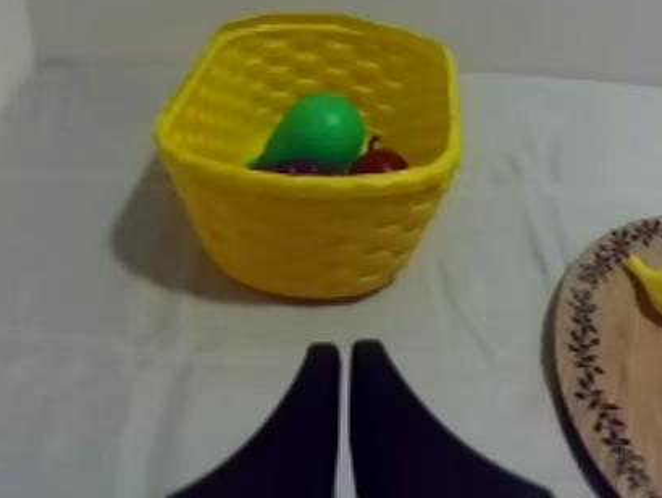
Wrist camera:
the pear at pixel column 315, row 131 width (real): 6.9 centimeters.
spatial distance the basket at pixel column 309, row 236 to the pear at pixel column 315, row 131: 12.3 centimeters.
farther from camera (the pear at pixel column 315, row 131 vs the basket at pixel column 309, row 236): The pear.
